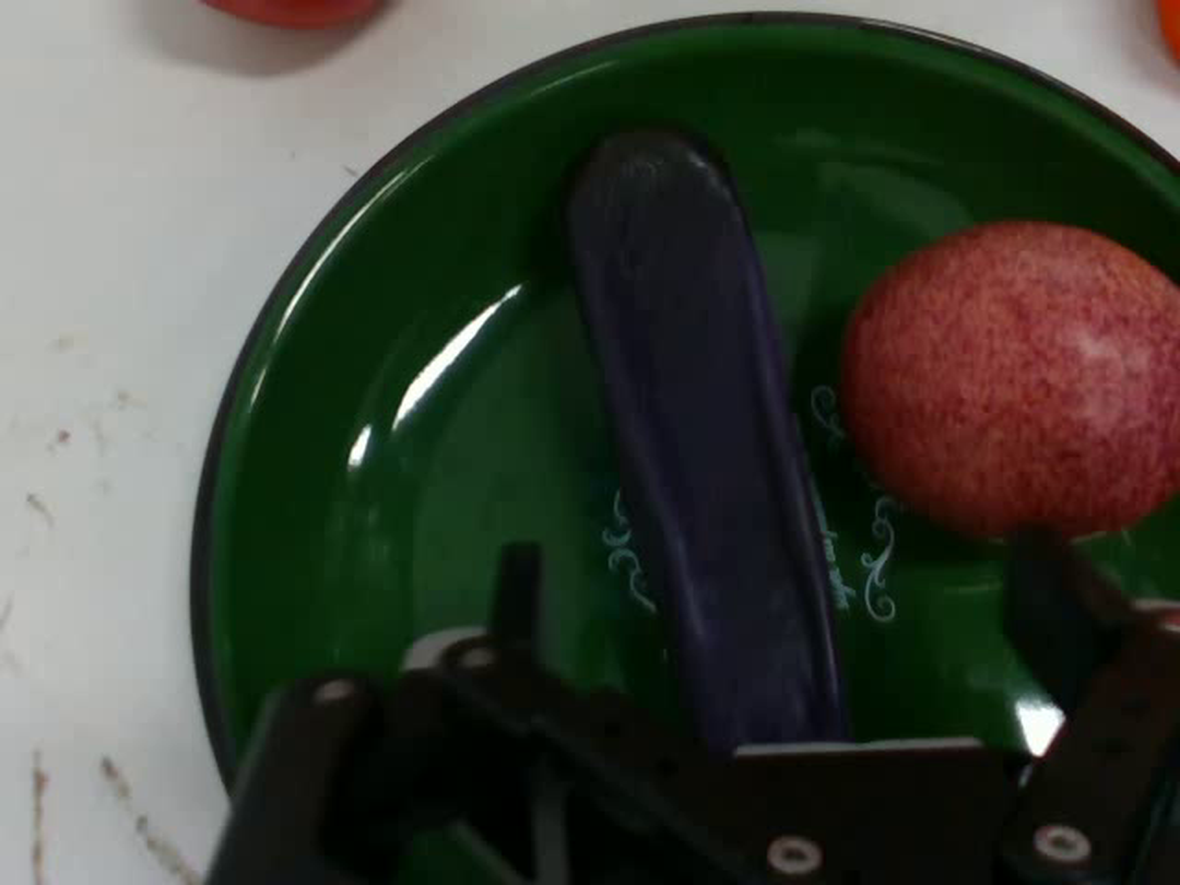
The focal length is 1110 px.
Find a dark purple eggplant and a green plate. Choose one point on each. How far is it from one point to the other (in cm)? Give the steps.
Dark purple eggplant: at (701, 460), depth: about 20.5 cm
Green plate: at (406, 460), depth: about 23.7 cm
Offset in the image plane: about 6.0 cm
Depth offset = 23.7 - 20.5 = 3.2 cm
Straight-line distance = sqrt(offset in the image plane^2 + depth offset^2) = sqrt(6.0^2 + 3.2^2) = 6.8 cm
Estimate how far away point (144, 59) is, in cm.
27.3
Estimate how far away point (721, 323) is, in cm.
21.0
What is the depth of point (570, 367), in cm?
24.2
